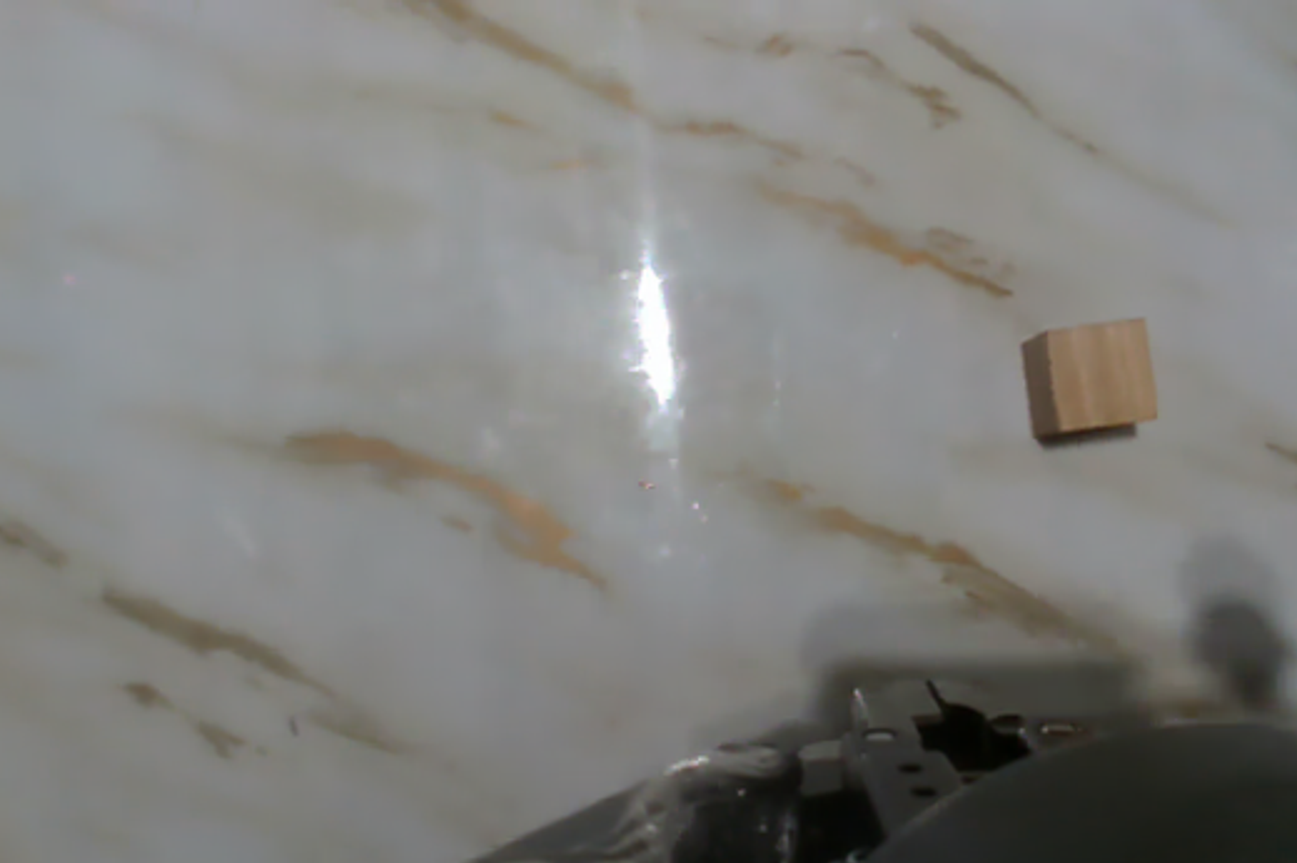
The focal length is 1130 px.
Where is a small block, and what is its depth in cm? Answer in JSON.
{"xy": [1086, 362], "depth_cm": 33.3}
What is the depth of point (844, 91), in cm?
36.5
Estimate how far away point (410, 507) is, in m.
0.357
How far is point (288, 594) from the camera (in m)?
0.356
